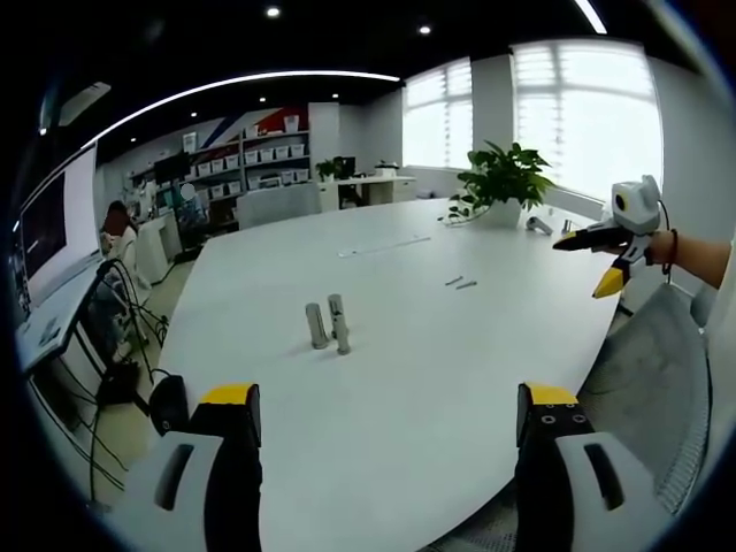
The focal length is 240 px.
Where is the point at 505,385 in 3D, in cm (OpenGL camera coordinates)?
(14.8, -13.0, -25.3)

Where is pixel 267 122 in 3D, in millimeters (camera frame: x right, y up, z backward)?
(-2549, 3417, -3984)

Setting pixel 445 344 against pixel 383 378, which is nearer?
pixel 383 378

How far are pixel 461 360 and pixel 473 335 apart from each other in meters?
0.059

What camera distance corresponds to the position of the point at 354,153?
5.051m

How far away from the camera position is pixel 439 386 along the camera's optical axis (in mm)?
263

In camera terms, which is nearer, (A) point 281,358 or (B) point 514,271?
(A) point 281,358

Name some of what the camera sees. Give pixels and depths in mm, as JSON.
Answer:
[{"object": "metal pins", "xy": [338, 323], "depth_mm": 315}]

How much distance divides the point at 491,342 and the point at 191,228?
4.111 meters

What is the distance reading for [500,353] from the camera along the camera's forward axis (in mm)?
304

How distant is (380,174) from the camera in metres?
3.738

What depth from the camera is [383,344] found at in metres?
0.333

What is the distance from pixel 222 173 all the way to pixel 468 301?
5385mm

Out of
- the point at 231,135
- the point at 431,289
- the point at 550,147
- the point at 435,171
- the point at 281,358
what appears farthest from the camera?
the point at 231,135

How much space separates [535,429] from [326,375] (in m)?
0.260

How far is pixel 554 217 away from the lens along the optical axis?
1191mm

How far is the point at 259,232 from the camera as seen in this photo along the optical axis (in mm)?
892

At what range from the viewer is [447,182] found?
10.721 ft
